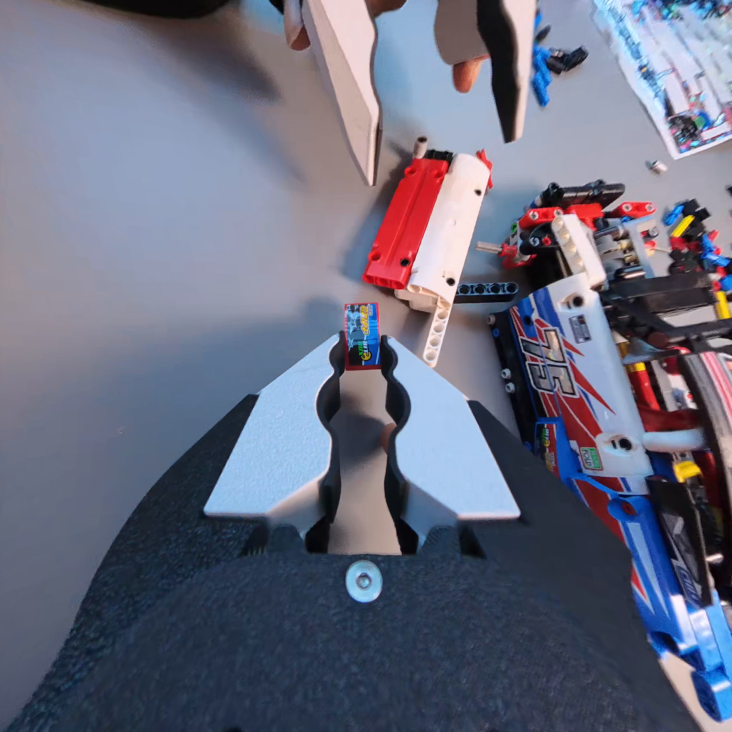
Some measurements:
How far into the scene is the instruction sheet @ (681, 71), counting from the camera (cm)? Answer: Roughly 25 centimeters from the viewpoint.
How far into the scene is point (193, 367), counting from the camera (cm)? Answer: Roughly 15 centimeters from the viewpoint.
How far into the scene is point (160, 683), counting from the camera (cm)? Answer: Roughly 4 centimeters from the viewpoint.
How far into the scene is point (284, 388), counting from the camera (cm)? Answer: Roughly 10 centimeters from the viewpoint.
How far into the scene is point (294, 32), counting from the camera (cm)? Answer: Roughly 14 centimeters from the viewpoint.
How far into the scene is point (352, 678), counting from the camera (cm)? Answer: Roughly 4 centimeters from the viewpoint.
